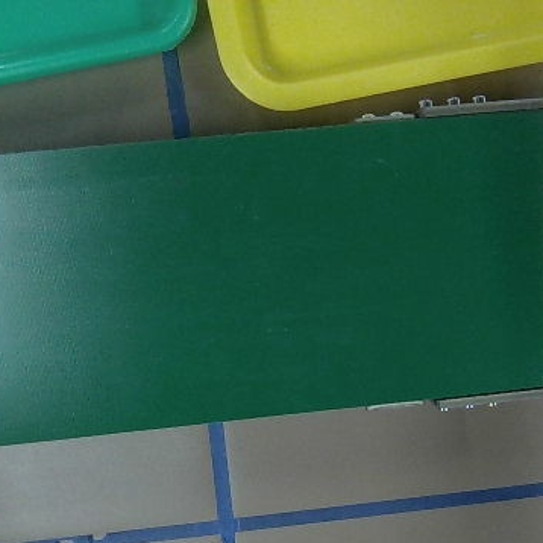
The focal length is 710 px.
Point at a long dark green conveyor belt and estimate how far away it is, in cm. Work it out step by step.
Location: (163, 284)
Edge pixels: (185, 140), (209, 420)
Span in the image = √((209 - 185)² + (420 - 140)²) = 281 px
True span ≈ 14.6 cm
Depth = focal length · true span / span in the image = 710 · 14.6 / 281 = 36.9 cm
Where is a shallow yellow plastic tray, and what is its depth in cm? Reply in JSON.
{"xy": [295, 53], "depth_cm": 41.3}
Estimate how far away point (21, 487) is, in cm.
45.6
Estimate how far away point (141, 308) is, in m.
0.370
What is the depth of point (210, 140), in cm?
35.6
